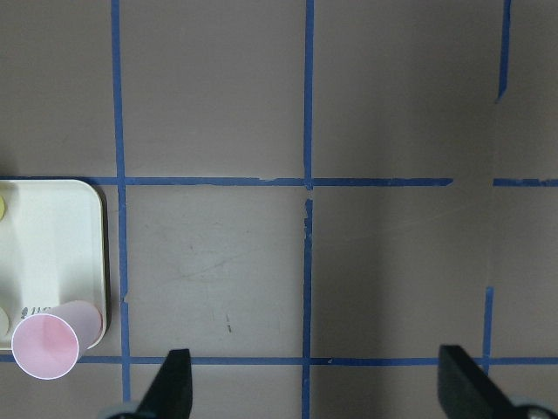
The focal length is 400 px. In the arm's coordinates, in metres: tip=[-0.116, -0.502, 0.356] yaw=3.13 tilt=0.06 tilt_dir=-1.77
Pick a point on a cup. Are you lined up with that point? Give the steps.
Cup: pixel (53, 338)
Spot straight below the gripper: (290, 240)
Offset right in the image ~ -0.289 m
Offset up in the image ~ -0.106 m
Image right, in the arm's axes = (cos(yaw), sin(yaw)) = (cos(3.13), sin(3.13)) = (-1.000, 0.012)
Image up, in the arm's axes = (-sin(yaw), cos(yaw)) = (-0.012, -1.000)
Move = offset right * image right + offset up * image up = -0.289 * (-1.000, 0.012) + (-0.106) * (-0.012, -1.000) = (0.290, 0.103) m
Goal = tip + move = (-0.116, -0.502) + (0.290, 0.103) = (0.174, -0.399) m
Distance to move = sqrt(0.290**2 + 0.103**2) = 0.308 m
Lined up (within 0.02 m)? 0.308 >= 0.02, so no
